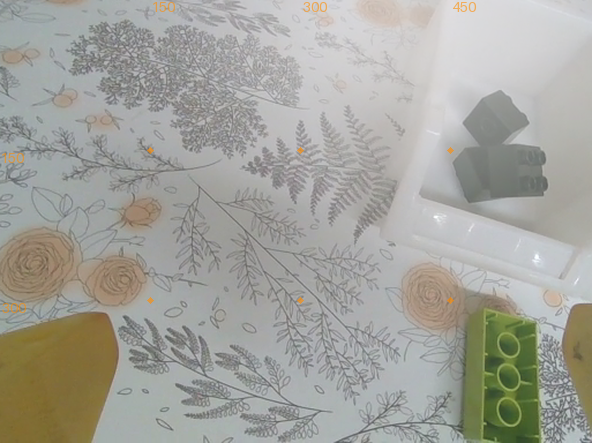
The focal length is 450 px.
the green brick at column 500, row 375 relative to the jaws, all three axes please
I'd say 88 mm right, 131 mm down and 96 mm forward.
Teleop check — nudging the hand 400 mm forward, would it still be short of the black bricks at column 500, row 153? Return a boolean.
false
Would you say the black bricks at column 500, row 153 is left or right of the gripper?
Easy: right.
